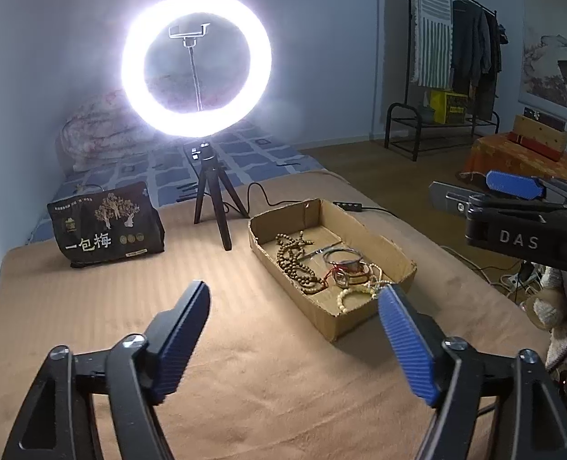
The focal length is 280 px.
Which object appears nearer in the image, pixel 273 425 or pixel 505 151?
pixel 273 425

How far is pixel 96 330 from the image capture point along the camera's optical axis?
1.172 feet

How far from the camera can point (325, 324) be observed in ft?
1.124

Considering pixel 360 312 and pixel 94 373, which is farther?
pixel 360 312

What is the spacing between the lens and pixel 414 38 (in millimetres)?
1480

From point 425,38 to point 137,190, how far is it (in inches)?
81.55

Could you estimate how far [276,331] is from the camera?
14.79 inches

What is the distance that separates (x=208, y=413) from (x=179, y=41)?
1.780 ft

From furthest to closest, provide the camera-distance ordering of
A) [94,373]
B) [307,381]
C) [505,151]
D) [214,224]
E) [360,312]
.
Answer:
[505,151] > [214,224] > [360,312] > [307,381] > [94,373]

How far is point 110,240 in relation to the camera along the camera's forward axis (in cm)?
48.4

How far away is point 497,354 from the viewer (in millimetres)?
292

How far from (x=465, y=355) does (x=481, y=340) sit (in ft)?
1.217

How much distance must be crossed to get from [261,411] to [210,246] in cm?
34.7

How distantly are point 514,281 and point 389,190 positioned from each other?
0.839 m

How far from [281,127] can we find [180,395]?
1848 mm

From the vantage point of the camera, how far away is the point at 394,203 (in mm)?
1322

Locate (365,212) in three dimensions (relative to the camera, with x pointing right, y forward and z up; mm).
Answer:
(191, 632, 40)

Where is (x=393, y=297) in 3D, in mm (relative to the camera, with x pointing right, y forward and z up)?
(44, 105, -28)

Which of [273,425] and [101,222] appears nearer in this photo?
[273,425]

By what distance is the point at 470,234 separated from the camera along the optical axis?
118mm

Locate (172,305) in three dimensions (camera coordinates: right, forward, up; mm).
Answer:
(-178, 416, -123)

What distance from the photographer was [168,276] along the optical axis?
0.473 metres

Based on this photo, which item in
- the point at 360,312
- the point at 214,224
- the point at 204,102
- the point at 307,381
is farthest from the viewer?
the point at 214,224
